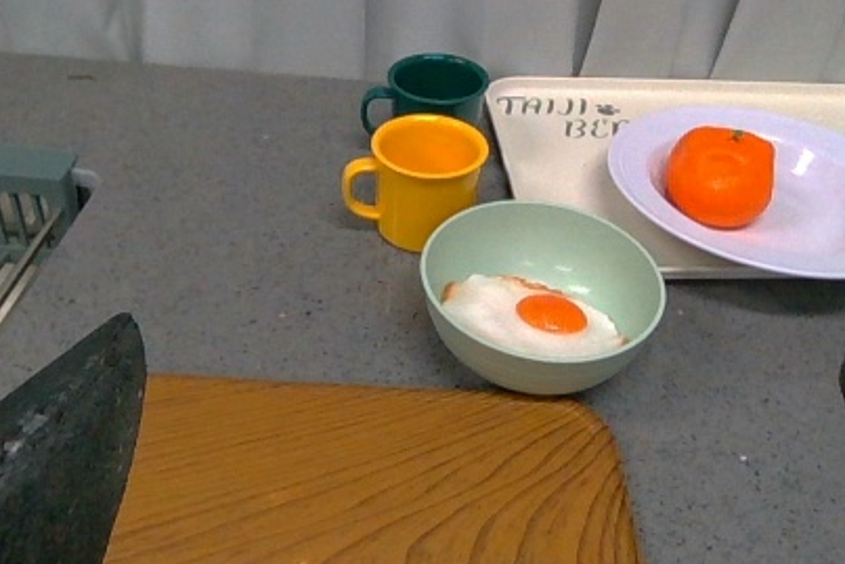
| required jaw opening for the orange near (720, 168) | 6.9 cm |
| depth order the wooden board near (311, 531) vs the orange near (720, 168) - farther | the orange |
